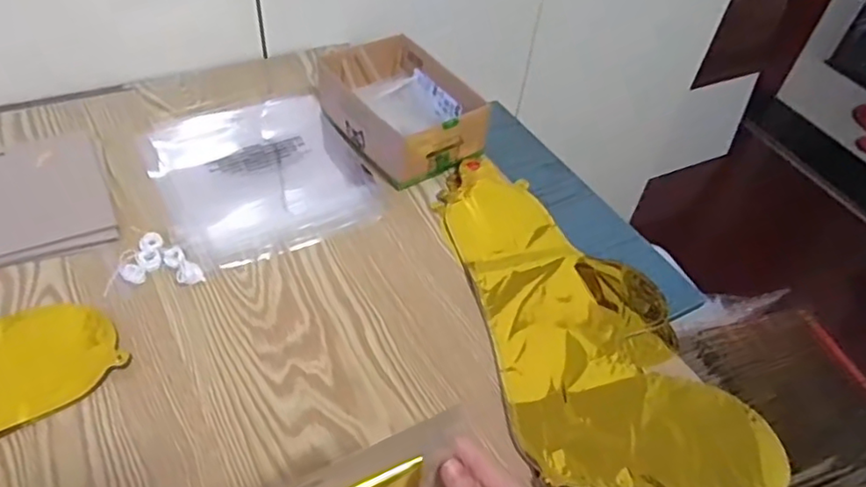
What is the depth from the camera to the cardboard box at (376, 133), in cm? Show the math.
Edge pixels: (330, 50), (454, 166)
Actual size across the line of sight ~ 19.7 cm
Size in pixels = sqrt((454 - 330)**2 + (166 - 50)**2) = 170 px
Focal length ~ 610 px
Distance from the camera = focal length * actual size / size in pixels = 610 * 19.7 / 170 = 70.7 cm
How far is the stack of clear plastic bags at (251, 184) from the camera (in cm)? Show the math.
Edge pixels: (170, 233), (372, 176)
Actual size across the line of sight ~ 23.6 cm
Size in pixels = sqrt((372 - 170)**2 + (233 - 176)**2) = 210 px
Distance from the camera = focal length * actual size / size in pixels = 610 * 23.6 / 210 = 68.6 cm
